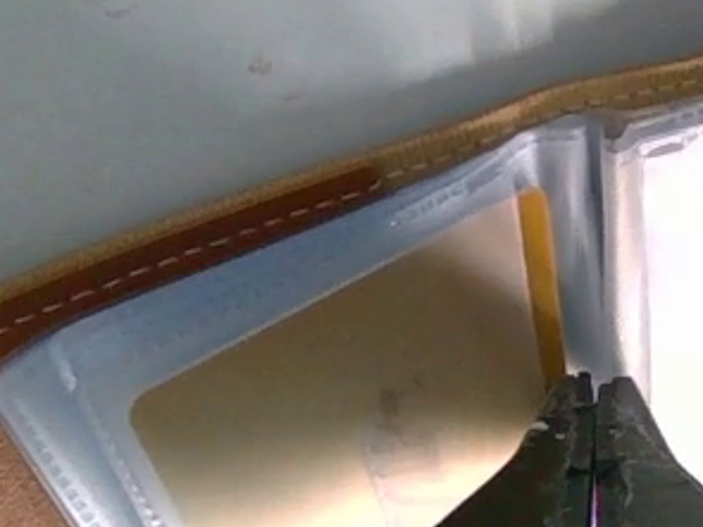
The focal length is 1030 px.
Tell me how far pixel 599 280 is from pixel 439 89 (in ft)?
0.12

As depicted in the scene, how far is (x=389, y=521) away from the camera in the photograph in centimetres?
14.7

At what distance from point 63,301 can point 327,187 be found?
0.03m

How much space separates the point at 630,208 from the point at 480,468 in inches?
1.72

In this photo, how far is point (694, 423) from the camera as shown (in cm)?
15.5

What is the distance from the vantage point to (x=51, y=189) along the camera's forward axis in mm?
116

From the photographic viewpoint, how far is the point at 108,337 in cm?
12.3

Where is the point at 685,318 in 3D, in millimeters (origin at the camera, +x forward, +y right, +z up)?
(142, 48, -8)

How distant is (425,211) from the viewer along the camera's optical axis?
12.6 centimetres

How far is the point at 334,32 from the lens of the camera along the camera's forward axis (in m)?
0.12

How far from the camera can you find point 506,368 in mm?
140

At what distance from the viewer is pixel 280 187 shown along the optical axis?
12.1 cm

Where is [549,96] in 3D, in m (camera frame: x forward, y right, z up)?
(0.124, 0.024, 0.020)

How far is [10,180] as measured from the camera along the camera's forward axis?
0.376 ft

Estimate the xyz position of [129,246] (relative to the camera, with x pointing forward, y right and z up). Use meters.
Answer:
(0.119, -0.023, 0.002)

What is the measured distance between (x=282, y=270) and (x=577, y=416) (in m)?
0.04

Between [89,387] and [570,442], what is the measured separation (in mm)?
54
